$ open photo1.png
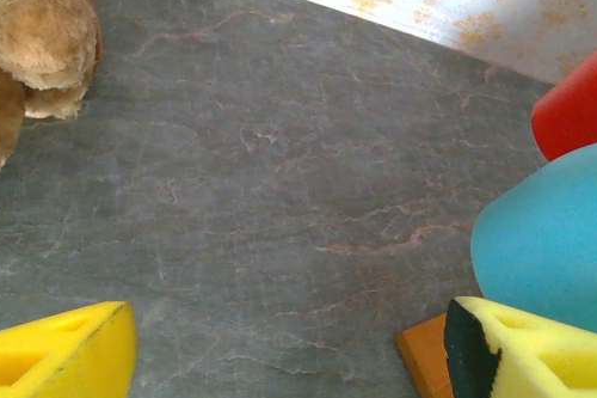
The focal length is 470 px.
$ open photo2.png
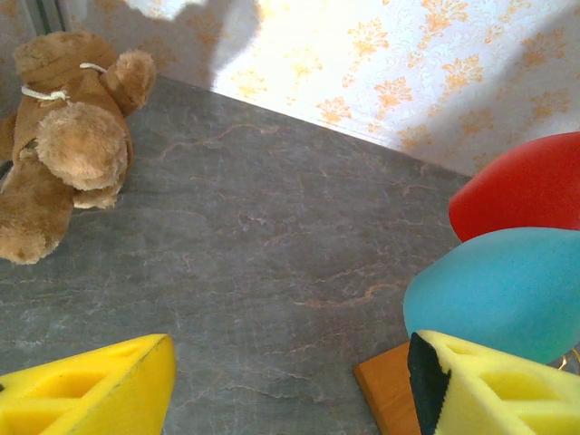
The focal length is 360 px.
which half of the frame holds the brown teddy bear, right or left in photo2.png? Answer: left
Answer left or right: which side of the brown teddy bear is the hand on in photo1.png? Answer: right
